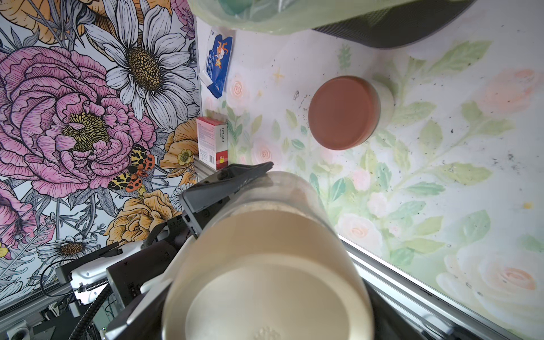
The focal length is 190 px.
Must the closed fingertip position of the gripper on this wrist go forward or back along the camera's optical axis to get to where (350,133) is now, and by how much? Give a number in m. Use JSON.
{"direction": "forward", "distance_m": 0.132}

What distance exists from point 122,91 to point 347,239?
662 millimetres

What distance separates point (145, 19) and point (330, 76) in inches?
19.96

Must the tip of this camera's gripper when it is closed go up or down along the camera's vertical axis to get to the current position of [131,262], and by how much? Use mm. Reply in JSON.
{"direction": "down", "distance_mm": 32}

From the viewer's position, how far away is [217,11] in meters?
0.110

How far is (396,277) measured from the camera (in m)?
0.357

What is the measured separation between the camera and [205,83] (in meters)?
0.519

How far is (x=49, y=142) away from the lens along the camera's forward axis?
0.445 metres

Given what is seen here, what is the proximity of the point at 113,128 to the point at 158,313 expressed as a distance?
1.999ft

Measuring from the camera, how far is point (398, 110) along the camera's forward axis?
0.285m

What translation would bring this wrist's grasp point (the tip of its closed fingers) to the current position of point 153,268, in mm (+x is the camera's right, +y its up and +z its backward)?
(-124, -41, -110)

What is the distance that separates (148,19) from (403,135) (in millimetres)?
647

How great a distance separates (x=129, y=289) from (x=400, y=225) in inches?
15.44

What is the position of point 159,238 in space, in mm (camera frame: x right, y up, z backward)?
(-135, -71, -238)

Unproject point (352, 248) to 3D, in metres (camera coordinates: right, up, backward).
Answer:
(0.181, -0.140, -0.402)

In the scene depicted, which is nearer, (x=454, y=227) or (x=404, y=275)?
(x=454, y=227)

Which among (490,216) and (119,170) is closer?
(490,216)

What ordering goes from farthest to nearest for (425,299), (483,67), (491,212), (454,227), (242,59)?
(242,59)
(425,299)
(454,227)
(491,212)
(483,67)

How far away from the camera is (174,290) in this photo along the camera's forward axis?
0.234 ft

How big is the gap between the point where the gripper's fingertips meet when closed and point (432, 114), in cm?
31.0

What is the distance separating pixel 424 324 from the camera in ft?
1.135

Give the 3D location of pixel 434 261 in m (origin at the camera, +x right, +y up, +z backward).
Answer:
(0.273, -0.127, -0.310)

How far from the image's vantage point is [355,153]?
343 millimetres

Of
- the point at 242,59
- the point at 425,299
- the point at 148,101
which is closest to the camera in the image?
the point at 425,299

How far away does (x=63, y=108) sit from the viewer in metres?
0.444

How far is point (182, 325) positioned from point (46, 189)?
0.645 meters

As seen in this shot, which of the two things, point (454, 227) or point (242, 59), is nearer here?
point (454, 227)
